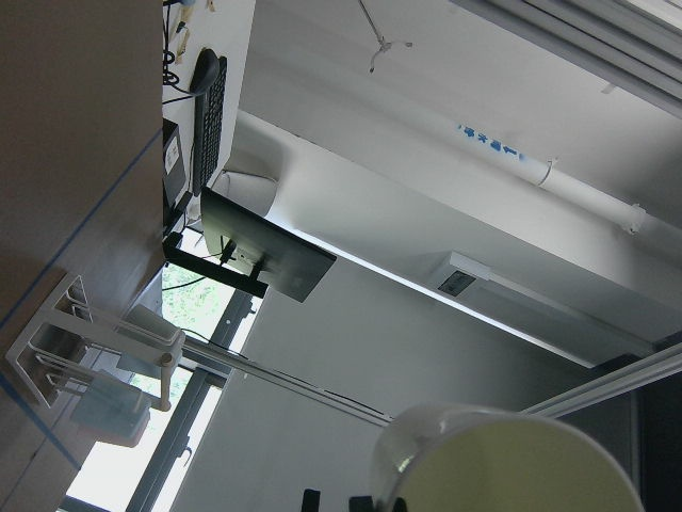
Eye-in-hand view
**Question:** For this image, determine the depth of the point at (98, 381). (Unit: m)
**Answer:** ~0.647 meters

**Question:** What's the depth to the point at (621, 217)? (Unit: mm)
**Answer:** ~2586 millimeters

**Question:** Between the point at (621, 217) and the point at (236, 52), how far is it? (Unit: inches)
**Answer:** ~85.9 inches

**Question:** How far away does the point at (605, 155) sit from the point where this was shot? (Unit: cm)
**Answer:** ~274.9 centimeters

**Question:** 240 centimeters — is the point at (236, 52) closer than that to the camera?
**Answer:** yes

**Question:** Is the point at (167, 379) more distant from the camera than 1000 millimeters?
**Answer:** no

